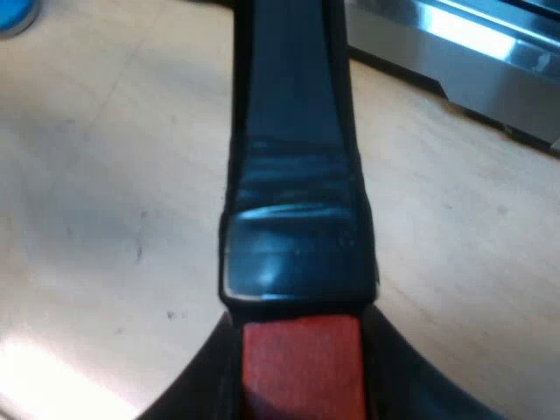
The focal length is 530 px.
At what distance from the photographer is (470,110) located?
302mm

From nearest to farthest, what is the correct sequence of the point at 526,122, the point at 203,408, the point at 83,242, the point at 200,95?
the point at 203,408 < the point at 526,122 < the point at 83,242 < the point at 200,95

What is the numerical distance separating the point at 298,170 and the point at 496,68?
0.638 feet

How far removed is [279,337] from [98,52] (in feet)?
0.938

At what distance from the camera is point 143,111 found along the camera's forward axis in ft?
1.022

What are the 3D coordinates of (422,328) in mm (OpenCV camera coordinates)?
(68, 55, 271)

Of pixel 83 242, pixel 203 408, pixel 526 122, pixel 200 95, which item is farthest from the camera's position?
pixel 200 95

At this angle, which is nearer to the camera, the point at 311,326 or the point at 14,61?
the point at 311,326

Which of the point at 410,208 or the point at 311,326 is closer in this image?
the point at 311,326

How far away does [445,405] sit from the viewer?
70 millimetres

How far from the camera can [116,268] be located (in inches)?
11.26

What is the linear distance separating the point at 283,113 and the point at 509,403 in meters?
0.223

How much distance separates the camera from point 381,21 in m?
0.265

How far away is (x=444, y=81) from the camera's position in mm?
273

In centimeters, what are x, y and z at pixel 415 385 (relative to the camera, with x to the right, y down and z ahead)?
(1.8, 2.3, 7.5)

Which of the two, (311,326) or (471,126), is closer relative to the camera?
(311,326)

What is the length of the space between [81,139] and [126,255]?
0.075 m

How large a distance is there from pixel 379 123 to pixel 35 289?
0.207 metres

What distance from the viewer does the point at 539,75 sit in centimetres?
24.6

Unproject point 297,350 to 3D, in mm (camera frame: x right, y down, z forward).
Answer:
(2, 22, 90)

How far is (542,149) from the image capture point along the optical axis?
0.294 m

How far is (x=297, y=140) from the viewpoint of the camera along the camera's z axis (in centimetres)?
9.6

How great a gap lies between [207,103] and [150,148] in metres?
0.042
